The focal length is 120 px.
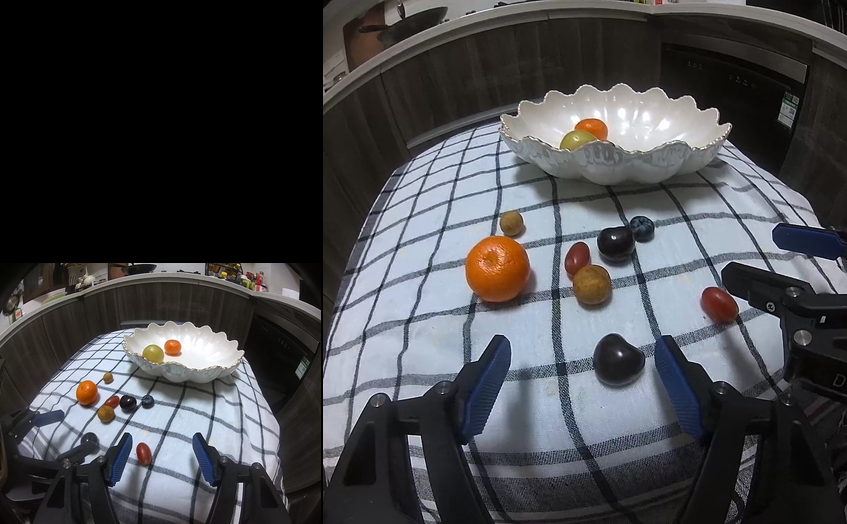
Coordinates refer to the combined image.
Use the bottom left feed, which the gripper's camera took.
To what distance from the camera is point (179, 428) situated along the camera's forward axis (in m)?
0.179

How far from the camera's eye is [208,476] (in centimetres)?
6.7

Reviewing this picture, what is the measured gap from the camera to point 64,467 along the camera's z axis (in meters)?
0.057

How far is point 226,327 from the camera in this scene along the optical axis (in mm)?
687

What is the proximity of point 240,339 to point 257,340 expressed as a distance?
22.2cm

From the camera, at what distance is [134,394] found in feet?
0.748

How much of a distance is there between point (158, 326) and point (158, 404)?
0.899ft

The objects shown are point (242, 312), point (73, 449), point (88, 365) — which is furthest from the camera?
point (242, 312)

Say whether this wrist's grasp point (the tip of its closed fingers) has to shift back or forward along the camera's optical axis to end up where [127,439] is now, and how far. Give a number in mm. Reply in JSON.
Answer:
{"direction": "back", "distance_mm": 25}

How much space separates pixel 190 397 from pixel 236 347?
0.184 m

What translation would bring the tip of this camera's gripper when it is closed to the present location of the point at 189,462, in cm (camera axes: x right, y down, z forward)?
(3.4, 4.3, 1.5)

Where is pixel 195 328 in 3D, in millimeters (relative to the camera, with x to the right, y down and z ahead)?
(109, -239, 343)

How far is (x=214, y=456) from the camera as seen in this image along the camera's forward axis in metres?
0.076

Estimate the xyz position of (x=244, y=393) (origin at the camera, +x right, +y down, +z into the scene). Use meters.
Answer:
(0.175, -0.016, 0.219)

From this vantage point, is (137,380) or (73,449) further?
(137,380)

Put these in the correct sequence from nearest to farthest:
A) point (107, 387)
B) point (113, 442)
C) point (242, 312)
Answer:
point (113, 442) → point (107, 387) → point (242, 312)

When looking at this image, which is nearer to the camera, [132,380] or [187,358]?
[132,380]

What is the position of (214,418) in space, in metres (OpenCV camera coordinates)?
(0.085, 0.027, 0.190)

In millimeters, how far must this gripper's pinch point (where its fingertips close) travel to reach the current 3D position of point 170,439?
44

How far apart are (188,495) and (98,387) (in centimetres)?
25.4

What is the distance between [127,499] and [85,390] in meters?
0.183

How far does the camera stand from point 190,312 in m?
0.680

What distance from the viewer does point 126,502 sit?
109 millimetres

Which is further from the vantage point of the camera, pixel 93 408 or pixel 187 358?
pixel 187 358

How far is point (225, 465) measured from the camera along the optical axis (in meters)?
0.064

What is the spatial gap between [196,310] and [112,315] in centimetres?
66.2

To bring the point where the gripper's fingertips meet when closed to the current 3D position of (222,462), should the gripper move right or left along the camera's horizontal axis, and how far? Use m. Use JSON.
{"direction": "right", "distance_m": 0.038}
